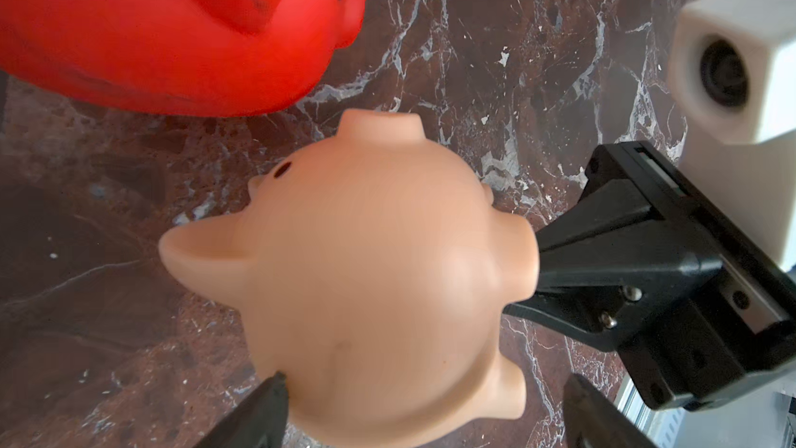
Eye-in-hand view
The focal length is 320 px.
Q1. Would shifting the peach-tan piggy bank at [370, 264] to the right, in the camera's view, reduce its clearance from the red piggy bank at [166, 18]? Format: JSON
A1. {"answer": "no"}

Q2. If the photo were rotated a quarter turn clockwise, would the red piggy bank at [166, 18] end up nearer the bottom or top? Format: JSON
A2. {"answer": "top"}

